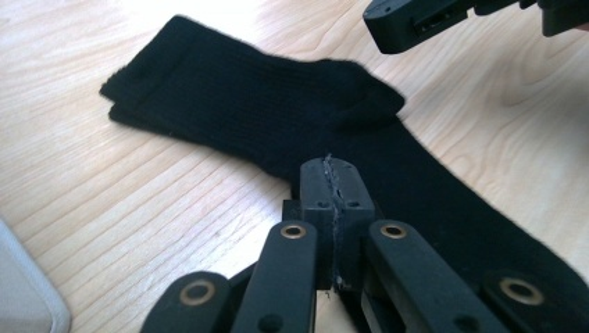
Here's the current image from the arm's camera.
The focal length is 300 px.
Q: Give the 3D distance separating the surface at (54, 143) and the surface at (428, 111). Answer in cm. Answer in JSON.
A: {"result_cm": 20.9}
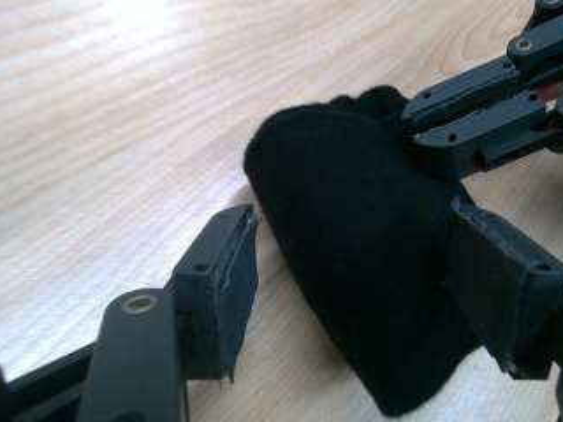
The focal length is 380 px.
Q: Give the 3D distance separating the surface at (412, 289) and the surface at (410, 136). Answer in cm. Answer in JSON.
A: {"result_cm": 5.4}
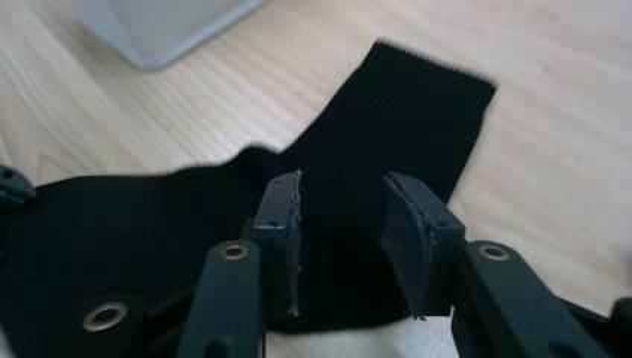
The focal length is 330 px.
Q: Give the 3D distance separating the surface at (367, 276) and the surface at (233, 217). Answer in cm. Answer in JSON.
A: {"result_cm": 5.6}
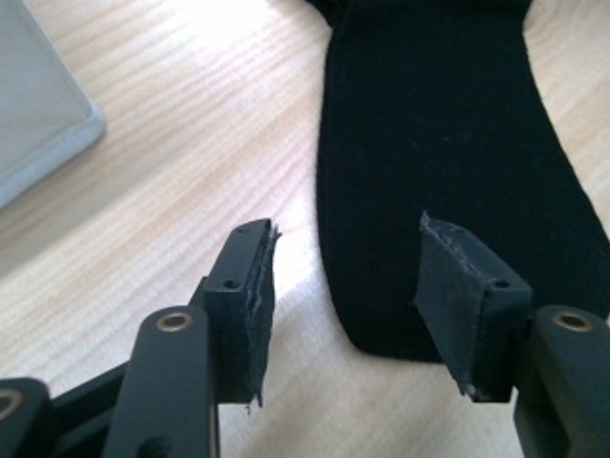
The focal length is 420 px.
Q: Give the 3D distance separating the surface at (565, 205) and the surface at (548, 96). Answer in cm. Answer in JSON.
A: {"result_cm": 5.1}
